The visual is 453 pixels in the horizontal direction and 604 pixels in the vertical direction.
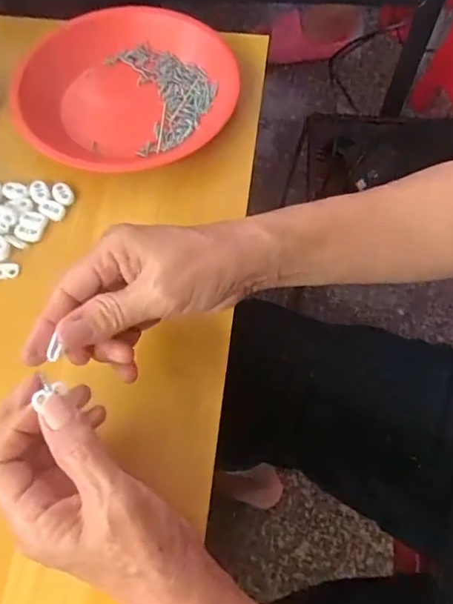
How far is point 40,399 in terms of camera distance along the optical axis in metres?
0.260

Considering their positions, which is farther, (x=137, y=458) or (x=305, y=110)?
(x=305, y=110)

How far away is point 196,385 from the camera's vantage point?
1.205ft

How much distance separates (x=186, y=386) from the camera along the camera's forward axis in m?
0.367

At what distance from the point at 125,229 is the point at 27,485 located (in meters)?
0.145

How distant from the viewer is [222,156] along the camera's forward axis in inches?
16.74

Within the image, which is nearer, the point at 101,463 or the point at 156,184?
the point at 101,463

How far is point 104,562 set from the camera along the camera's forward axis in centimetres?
24.1

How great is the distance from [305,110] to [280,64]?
12.6 centimetres

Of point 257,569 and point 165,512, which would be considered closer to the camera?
point 165,512

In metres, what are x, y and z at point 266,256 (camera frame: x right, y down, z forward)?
(0.024, -0.027, 0.304)

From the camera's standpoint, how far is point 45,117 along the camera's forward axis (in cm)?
43.5

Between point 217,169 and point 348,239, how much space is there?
0.476 ft

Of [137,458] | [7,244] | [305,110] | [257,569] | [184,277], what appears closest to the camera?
[184,277]

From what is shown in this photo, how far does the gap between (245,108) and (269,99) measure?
0.795 metres

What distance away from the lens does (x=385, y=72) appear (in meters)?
1.189

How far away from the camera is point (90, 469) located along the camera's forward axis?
244 mm

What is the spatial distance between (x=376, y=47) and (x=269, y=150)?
34.4 centimetres

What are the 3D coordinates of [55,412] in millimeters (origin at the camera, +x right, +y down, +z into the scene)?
(-88, 57, 258)

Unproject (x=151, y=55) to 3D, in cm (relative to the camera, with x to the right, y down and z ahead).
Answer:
(-7.2, -23.6, 48.0)

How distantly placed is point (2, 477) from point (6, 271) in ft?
0.610

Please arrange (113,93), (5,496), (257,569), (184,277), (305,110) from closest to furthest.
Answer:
1. (5,496)
2. (184,277)
3. (113,93)
4. (257,569)
5. (305,110)

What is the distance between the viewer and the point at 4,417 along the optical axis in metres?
0.272
